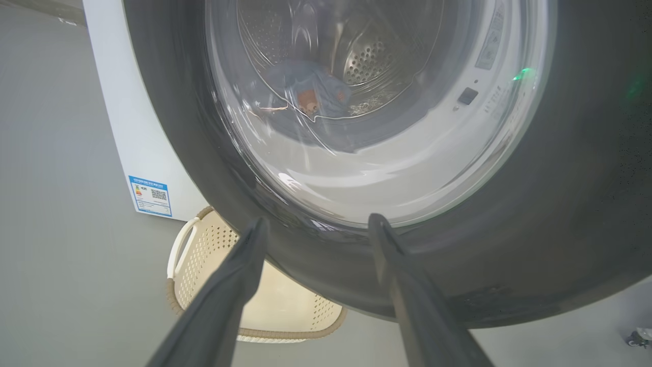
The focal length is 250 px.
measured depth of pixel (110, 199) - 51 cm
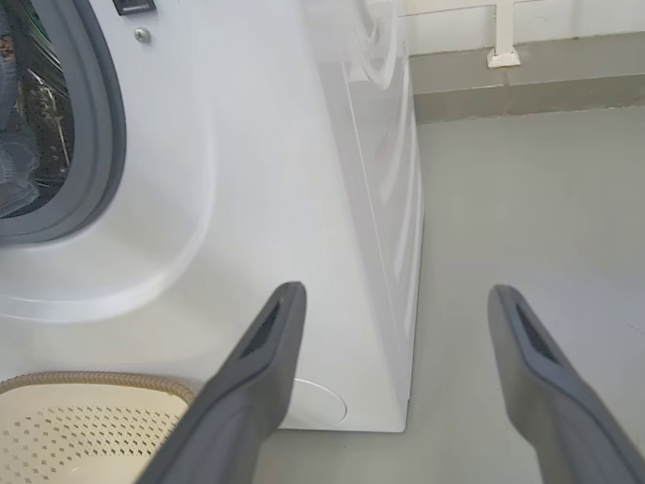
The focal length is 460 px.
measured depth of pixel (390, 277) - 38 cm
